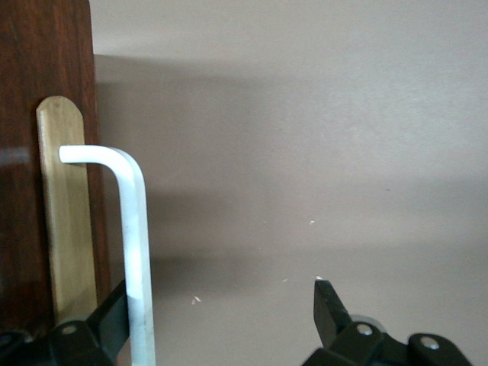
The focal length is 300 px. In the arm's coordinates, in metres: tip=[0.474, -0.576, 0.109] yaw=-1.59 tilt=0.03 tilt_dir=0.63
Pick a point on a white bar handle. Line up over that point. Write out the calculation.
White bar handle: pixel (126, 169)
Spot straight below the gripper: (238, 242)
Gap right in the picture ≈ -0.037 m
Gap up in the picture ≈ 0.073 m
Picture right, in the arm's axes = (cos(yaw), sin(yaw)) = (cos(-1.59), sin(-1.59)) = (-0.019, -1.000)
Picture up, in the arm's axes = (-sin(yaw), cos(yaw)) = (1.000, -0.019)
Move = gap right * picture right + gap up * picture up = -0.037 * (-0.019, -1.000) + 0.073 * (1.000, -0.019) = (0.074, 0.036) m
Target = tip + move = (0.474, -0.576) + (0.074, 0.036) = (0.548, -0.540) m
Length of the move = sqrt(0.074^2 + 0.036^2) = 0.082 m
Lined up before moving (within 0.02 m)? 0.082 >= 0.02, so no
